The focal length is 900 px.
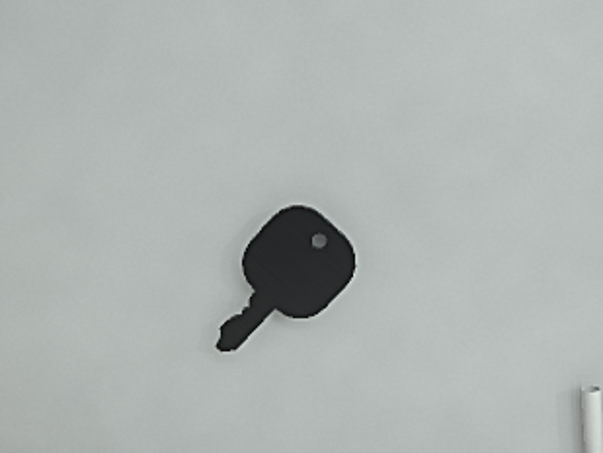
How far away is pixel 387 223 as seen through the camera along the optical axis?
9.03 inches

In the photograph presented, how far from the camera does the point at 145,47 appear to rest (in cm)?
22.5

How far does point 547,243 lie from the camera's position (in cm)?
22.8

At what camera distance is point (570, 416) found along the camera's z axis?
23.5 cm

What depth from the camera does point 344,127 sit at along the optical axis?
0.226 meters

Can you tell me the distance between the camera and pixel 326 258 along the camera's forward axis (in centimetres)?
22.7

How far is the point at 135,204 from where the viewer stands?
0.758 ft

